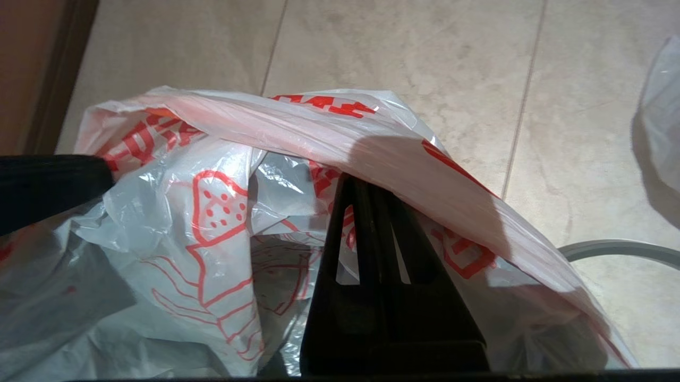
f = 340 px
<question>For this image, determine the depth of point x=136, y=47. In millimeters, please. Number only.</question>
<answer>485</answer>
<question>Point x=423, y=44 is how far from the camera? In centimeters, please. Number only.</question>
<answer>39.4</answer>
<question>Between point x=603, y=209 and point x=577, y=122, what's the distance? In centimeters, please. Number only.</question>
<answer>9.1</answer>
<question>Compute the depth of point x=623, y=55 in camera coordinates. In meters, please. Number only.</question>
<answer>0.347</answer>
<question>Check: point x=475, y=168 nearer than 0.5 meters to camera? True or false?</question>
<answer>True</answer>
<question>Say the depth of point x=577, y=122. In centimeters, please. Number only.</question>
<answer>35.0</answer>
